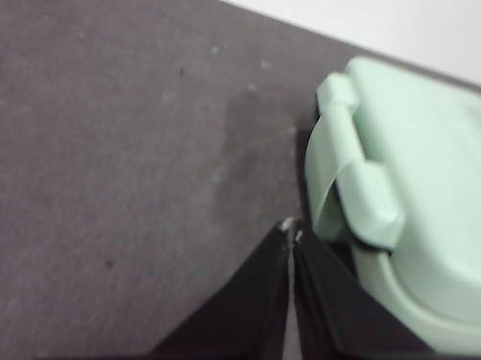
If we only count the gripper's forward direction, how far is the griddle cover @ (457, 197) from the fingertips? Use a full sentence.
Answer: In the gripper's forward direction, the gap from the tips to the griddle cover @ (457, 197) measures 12.0 cm.
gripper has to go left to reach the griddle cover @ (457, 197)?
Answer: no
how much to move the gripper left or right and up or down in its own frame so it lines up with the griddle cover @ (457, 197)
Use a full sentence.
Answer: The alignment correction needed for the griddle cover @ (457, 197) in gripper coordinates is 9.6 cm to the right and 5.5 cm down.
